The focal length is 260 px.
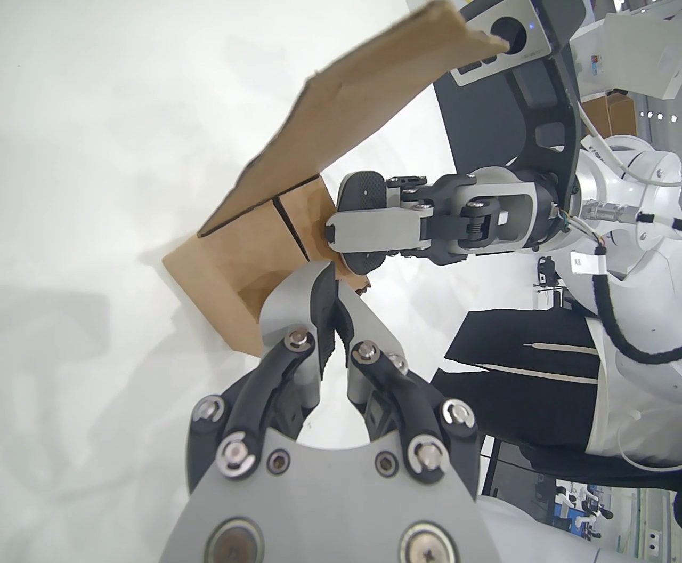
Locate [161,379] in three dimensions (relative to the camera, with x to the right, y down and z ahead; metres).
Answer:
(-0.109, 0.061, 0.158)

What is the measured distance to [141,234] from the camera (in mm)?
156

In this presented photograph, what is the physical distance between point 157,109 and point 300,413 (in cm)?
21.0

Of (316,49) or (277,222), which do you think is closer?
(277,222)

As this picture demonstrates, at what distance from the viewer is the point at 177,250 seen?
0.471 feet

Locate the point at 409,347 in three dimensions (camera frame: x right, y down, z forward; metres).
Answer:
(0.109, 0.089, 0.358)

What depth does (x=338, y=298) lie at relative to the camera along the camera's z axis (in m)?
0.11

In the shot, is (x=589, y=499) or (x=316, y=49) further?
(x=589, y=499)

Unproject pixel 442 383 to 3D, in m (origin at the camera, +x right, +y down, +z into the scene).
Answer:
(0.336, 0.301, 0.768)

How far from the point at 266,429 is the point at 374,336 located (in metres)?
0.05

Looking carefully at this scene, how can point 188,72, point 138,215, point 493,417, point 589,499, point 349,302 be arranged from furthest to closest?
point 589,499
point 493,417
point 188,72
point 138,215
point 349,302

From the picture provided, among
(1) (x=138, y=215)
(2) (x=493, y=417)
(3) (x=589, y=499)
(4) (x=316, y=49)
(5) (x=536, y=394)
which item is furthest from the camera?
(3) (x=589, y=499)

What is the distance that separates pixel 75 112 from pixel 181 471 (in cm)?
23.1

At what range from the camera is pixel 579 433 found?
48.9cm

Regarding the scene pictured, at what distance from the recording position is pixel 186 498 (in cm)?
16.1

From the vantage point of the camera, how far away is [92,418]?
0.437 ft

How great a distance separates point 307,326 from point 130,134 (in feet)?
0.57

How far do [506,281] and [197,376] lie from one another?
13.785ft

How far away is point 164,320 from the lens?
0.531 feet

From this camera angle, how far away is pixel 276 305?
3.61 inches

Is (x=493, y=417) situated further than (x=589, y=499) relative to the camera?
No

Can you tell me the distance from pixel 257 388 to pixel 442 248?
0.12m

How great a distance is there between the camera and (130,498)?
0.460 feet
